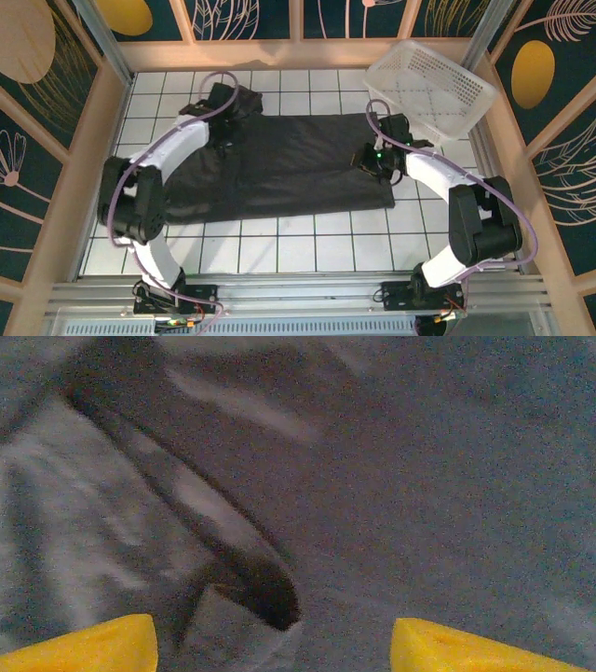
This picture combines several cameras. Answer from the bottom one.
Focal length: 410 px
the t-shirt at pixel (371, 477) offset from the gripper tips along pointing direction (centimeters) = 10.0
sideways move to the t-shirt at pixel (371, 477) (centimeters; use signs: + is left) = -4.6
